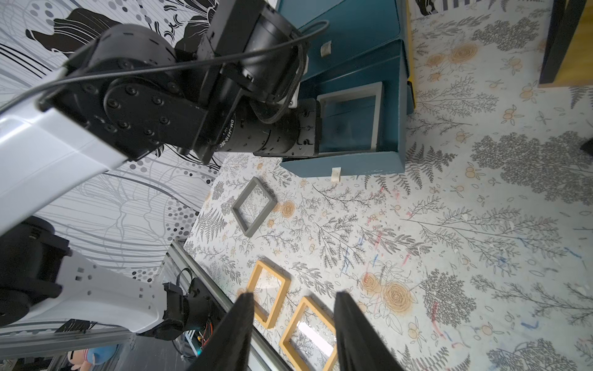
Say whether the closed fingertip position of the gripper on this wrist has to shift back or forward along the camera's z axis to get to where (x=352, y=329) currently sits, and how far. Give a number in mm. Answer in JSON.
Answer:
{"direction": "back", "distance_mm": 24}

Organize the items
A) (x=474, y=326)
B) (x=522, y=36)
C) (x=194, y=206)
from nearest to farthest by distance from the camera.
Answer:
(x=474, y=326) < (x=522, y=36) < (x=194, y=206)

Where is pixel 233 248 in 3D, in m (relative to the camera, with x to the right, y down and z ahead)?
(-0.160, 0.156, 0.548)

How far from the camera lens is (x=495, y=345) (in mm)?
238

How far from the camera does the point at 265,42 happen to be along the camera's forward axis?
0.165 m

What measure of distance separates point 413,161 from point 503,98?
0.486 feet

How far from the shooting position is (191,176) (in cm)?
73.2

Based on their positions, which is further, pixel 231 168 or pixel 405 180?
pixel 231 168

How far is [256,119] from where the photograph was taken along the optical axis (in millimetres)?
208

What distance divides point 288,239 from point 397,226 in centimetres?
22.1

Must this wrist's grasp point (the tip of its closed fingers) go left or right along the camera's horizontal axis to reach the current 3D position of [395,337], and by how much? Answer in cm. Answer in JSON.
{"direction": "right", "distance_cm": 14.4}

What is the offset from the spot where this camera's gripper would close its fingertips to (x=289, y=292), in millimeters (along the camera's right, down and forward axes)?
(-8, 147, 316)

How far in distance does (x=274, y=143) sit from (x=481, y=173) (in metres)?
0.303

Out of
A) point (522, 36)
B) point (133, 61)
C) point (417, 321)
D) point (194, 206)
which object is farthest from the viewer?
point (194, 206)

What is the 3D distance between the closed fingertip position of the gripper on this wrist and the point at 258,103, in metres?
0.159

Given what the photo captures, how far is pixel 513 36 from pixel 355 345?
0.513 metres

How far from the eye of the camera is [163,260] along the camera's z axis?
0.725 meters

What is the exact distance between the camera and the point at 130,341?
665 millimetres

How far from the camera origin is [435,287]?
286 millimetres

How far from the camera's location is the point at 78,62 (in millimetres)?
152

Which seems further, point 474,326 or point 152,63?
point 474,326

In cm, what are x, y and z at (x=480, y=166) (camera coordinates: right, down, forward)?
(27.5, -2.6, 30.4)

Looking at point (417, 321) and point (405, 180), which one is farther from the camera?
point (405, 180)

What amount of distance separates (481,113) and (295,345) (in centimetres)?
47.4

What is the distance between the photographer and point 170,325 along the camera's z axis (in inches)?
15.53

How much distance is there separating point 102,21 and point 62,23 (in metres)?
0.075

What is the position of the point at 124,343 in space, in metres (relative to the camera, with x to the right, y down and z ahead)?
(-0.558, 0.488, 0.682)
